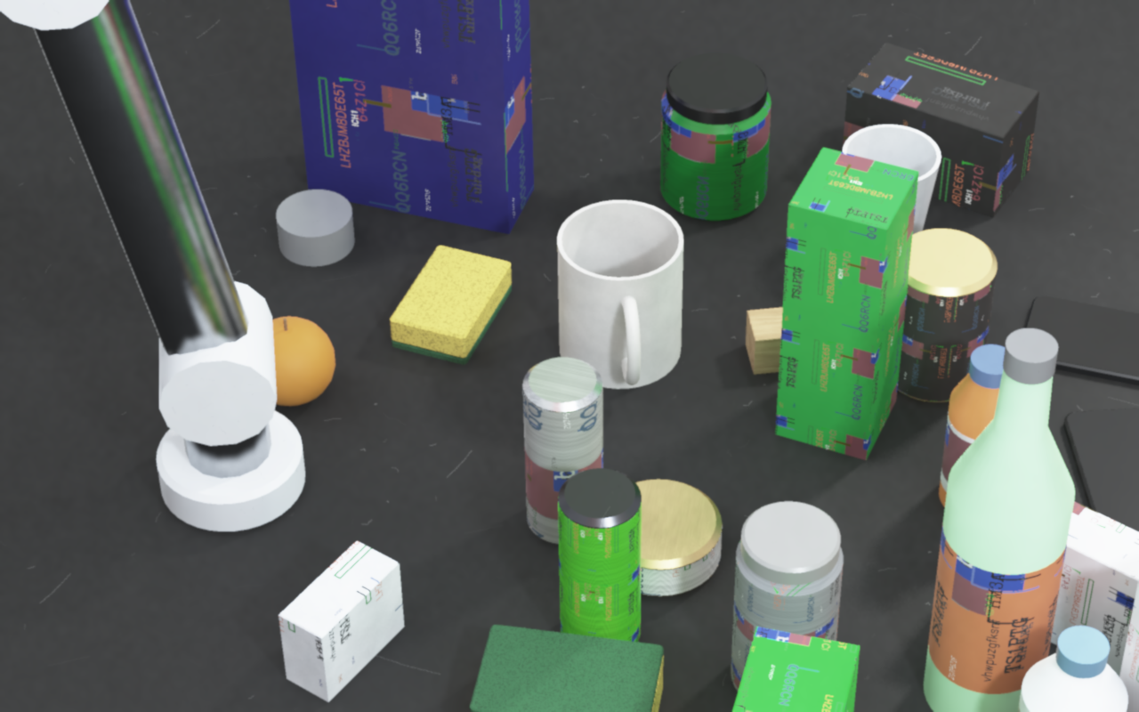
Q1. What's the camera depth reading for the box @ (954,118)?
A1. 202 cm

Q2. Tell me how far into the scene the bottle @ (1001,544) sits, measured from the camera.
A2. 154 cm

Q3. distance camera the can @ (677,538)
A3. 175 cm

Q4. Is the surface at (787,191) at less than 400 cm from the camera? Reply YES or NO.
A4. YES

Q5. Range to the surface at (100,564)?
A5. 178 cm

Q6. What's the depth to the surface at (624,322)?
A6. 186 cm

Q7. What's the z-distance of the surface at (537,294) from the camera?
A7. 199 cm

